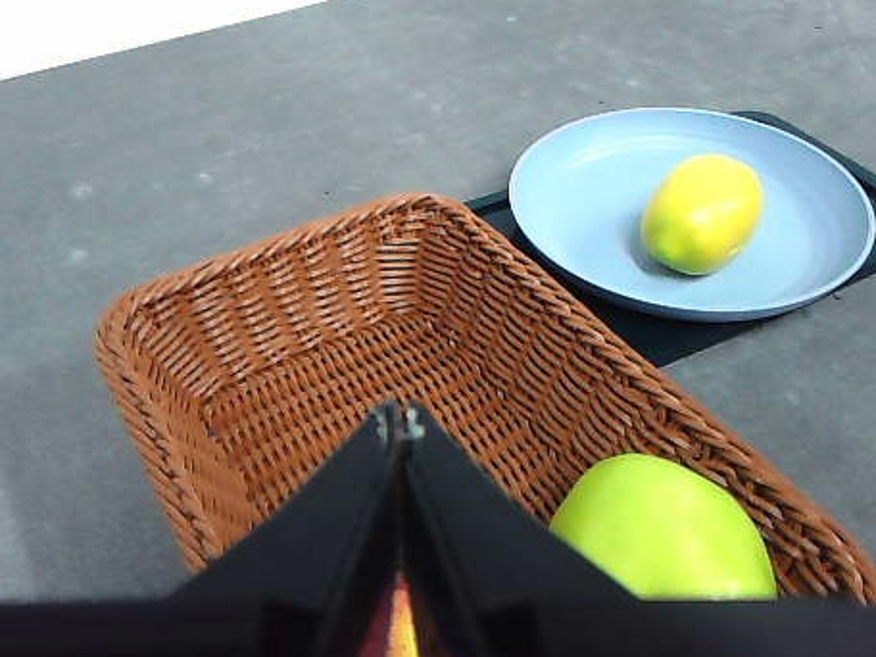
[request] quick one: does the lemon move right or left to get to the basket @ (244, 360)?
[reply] left
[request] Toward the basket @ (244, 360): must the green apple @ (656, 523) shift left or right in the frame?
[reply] left
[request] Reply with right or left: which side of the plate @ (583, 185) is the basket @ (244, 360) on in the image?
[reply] left
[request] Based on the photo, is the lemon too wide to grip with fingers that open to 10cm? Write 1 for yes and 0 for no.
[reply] 0
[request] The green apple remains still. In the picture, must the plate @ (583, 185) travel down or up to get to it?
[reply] down
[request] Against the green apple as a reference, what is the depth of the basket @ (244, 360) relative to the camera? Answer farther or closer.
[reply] farther
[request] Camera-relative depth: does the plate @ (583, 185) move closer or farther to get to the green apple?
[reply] closer
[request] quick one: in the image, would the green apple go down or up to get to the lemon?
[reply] up
